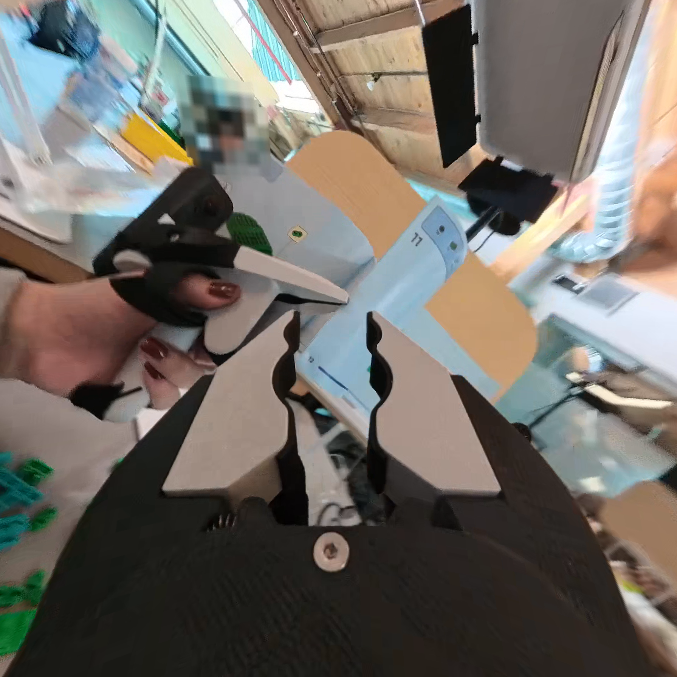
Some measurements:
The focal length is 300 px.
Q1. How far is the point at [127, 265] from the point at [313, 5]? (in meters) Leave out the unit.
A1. 6.203

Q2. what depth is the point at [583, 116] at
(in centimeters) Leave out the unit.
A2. 41.4

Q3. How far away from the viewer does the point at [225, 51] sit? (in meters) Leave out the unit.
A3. 4.905

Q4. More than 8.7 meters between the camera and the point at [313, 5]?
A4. Nope.

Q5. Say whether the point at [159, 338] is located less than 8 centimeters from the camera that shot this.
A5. Nope.

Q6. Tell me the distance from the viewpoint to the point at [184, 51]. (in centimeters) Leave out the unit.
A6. 471.8

